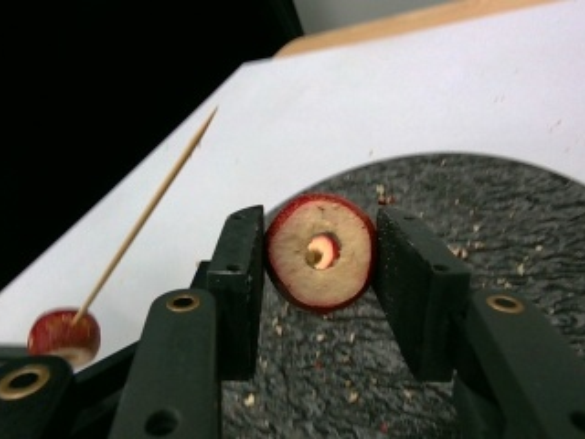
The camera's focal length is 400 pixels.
> Does sliding the round black textured plate located at (549, 242) across to the cut red fruit located at (319, 235) bring it closer to the camera or take it farther from the camera? Answer in JSON.
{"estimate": "closer"}
> Compared with the cut red fruit located at (319, 235), is the round black textured plate located at (549, 242) on the right or the left in the picture? Answer in JSON.
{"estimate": "right"}
> In this gripper camera view, is the cut red fruit located at (319, 235) too wide to fit between fingers that open to 0.01 meters? Answer in JSON.
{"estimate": true}
